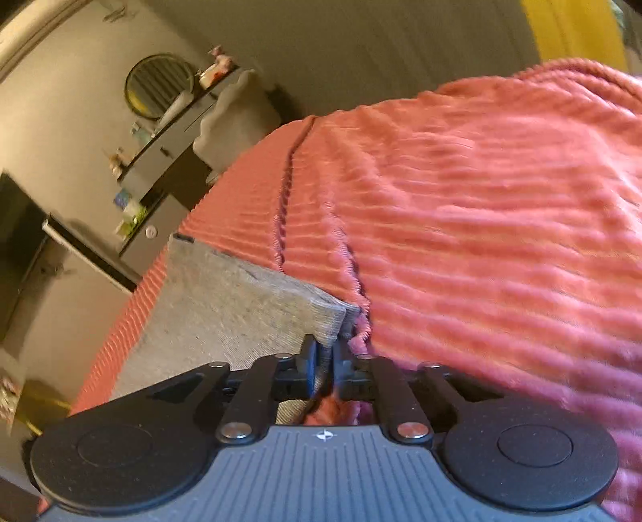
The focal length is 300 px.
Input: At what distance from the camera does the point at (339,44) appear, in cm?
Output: 96.0 centimetres
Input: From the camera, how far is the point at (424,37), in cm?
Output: 74.0 centimetres
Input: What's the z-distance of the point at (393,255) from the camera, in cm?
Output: 17.6 centimetres
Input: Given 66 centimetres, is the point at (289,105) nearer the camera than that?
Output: no
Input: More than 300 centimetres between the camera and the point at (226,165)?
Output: no
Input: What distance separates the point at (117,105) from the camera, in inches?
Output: 50.1 inches
